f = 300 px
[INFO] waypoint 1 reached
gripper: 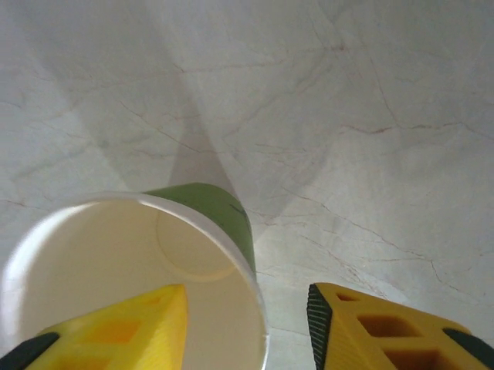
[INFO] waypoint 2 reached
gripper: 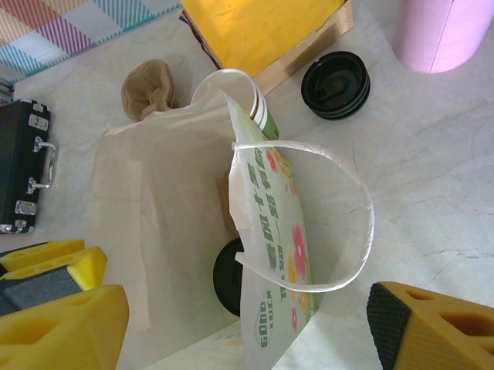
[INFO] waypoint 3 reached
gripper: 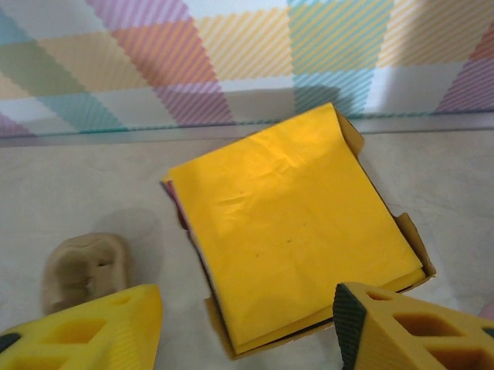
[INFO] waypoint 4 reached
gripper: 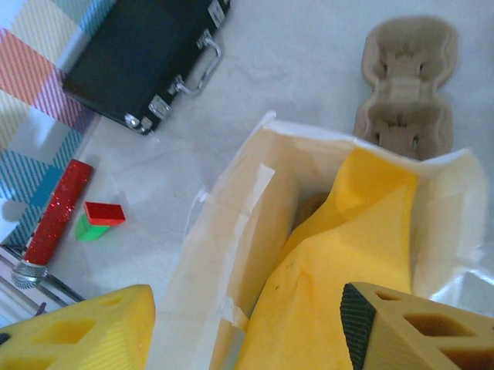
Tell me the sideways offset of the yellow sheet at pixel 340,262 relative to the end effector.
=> Right by 6.1 centimeters
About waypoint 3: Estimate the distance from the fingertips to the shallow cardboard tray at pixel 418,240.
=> 25.1 centimeters
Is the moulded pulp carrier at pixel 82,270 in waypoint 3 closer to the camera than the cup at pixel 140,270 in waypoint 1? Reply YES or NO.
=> NO
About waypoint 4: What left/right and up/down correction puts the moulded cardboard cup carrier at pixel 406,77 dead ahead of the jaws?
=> Right by 20.2 centimeters, then up by 2.8 centimeters
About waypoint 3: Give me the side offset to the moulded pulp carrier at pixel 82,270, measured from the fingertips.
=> Left by 20.3 centimeters
